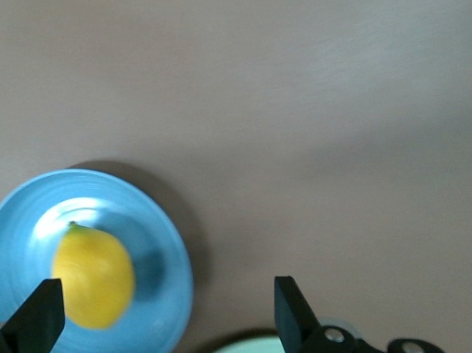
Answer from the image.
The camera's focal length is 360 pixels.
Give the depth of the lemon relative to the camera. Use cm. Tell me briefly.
About 26.7 centimetres.
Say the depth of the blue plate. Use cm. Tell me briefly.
I'd estimate 32.0 centimetres.
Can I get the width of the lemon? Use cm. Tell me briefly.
Somewhere near 6.5 centimetres.
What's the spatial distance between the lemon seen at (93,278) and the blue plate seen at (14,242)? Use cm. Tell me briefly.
My estimate is 10.2 centimetres.
